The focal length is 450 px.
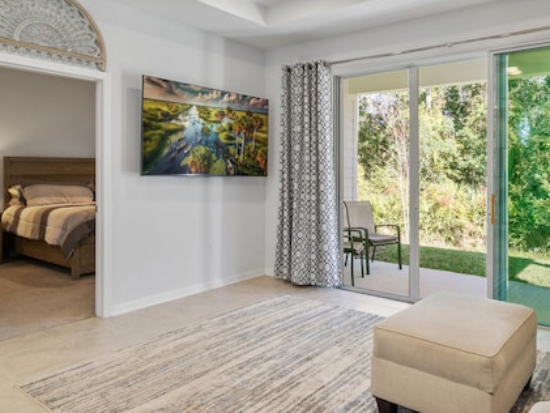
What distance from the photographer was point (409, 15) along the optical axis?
386cm

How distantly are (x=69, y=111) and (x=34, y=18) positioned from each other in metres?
3.99

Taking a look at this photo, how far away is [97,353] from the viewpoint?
10.8ft

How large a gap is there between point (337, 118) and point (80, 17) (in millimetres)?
2532

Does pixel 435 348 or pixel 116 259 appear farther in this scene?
pixel 116 259

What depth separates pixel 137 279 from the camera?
428cm

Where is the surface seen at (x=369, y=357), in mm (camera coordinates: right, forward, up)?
(634, 3035, -1003)

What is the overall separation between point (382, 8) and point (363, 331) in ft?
8.76

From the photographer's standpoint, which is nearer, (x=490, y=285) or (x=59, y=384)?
(x=59, y=384)

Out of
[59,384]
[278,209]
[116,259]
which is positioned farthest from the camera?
[278,209]

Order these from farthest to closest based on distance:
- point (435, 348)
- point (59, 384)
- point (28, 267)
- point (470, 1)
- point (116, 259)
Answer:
point (28, 267), point (116, 259), point (470, 1), point (59, 384), point (435, 348)

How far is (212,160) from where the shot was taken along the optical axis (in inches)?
181

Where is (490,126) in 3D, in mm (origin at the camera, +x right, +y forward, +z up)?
(1811, 3594, 674)

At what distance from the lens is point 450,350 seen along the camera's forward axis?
203 cm

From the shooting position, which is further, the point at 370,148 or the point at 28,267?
the point at 28,267

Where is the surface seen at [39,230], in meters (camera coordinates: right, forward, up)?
(-2.74, 5.73, -0.27)

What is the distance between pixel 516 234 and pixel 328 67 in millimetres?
2465

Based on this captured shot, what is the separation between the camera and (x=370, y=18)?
400cm

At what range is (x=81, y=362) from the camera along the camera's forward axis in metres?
3.14

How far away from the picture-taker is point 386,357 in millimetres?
2264

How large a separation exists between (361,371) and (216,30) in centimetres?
345

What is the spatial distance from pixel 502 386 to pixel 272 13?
3657 mm

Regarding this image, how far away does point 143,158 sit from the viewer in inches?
162
